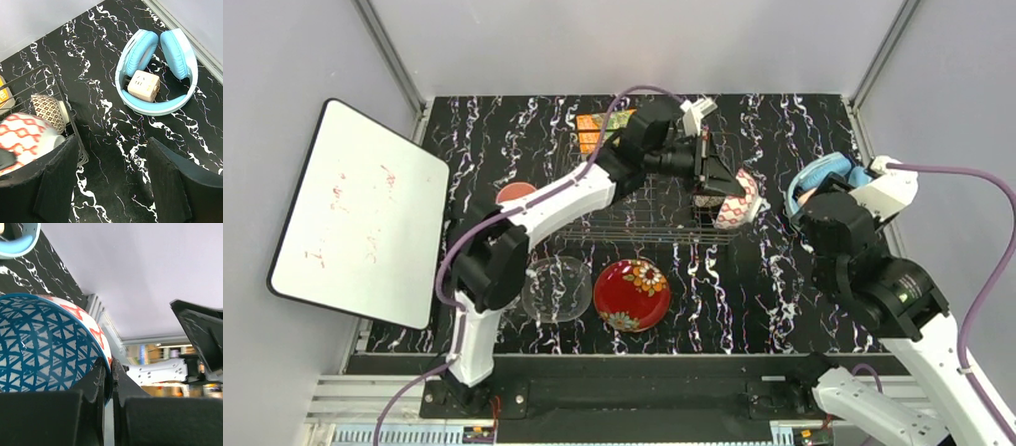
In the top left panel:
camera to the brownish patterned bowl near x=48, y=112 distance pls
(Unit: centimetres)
around 40.7 cm
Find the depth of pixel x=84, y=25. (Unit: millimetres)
around 646 mm
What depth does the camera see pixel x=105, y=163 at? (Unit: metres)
around 0.453 m
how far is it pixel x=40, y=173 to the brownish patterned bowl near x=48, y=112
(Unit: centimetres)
around 34.3 cm
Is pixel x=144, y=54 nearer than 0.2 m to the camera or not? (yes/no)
no
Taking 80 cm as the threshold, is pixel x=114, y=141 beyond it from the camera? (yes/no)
no
